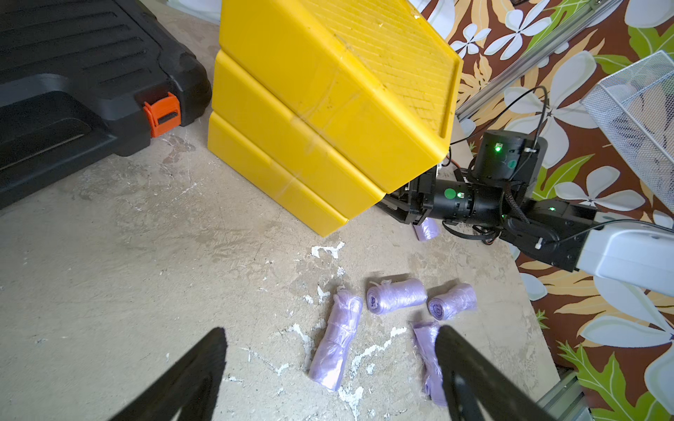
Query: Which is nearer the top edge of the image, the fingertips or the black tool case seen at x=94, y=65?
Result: The black tool case seen at x=94, y=65 is nearer the top of the image than the fingertips.
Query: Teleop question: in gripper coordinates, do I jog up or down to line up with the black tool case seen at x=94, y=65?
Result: It's up in the gripper's frame.
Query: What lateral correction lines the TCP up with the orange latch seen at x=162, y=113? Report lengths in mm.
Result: Close to 190 millimetres left.
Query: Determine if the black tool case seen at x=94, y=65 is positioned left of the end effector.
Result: Yes
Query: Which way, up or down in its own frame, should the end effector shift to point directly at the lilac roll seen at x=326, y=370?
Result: Move the gripper down.
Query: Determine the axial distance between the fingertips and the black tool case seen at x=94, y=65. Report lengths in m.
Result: I'd say 0.194 metres.
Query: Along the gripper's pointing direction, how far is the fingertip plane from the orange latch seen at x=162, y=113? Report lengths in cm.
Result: The orange latch seen at x=162, y=113: 21.5 centimetres.
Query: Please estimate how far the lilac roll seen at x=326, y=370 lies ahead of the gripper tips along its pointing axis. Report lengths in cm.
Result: Approximately 10.1 centimetres.
